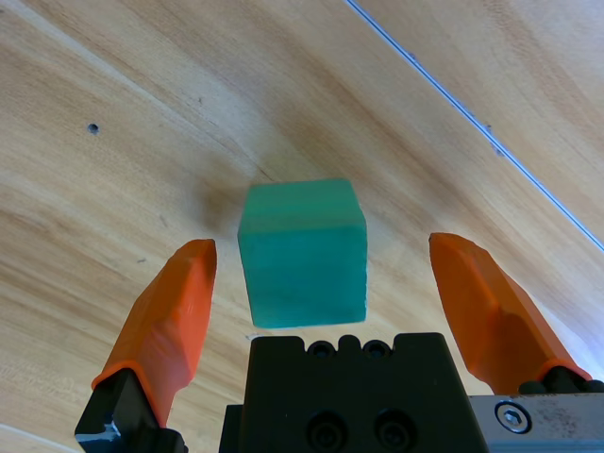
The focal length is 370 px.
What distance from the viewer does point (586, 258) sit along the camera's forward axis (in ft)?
0.557

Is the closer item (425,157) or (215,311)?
(425,157)

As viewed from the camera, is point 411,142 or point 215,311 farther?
point 215,311

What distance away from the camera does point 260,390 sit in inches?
2.83

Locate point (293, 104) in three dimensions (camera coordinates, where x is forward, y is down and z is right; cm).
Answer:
(13.4, -4.5, -0.3)

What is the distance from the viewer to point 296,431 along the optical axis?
0.210 ft

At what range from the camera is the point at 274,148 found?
0.466 ft

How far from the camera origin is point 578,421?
0.070 meters

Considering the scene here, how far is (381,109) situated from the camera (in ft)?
0.447

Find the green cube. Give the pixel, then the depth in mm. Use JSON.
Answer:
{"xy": [305, 252], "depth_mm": 117}

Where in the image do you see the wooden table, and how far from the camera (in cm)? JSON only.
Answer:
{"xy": [142, 113], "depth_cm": 13.5}

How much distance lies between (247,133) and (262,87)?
1.8cm

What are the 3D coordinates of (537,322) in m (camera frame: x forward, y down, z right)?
(0.094, 0.024, 0.060)

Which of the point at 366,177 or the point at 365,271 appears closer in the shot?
the point at 365,271

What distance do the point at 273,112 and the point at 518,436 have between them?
11.7 cm

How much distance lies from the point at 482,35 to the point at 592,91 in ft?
0.158

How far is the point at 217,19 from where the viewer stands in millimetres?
121

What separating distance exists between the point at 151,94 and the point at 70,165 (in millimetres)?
45

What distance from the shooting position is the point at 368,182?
0.150 meters
